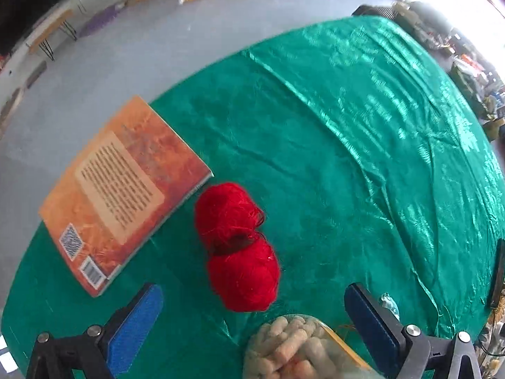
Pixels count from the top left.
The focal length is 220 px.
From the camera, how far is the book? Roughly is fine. The book sits about 8 inches away.
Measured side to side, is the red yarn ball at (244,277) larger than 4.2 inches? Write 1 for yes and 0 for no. 0
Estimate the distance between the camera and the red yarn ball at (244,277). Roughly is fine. Roughly 7 inches.
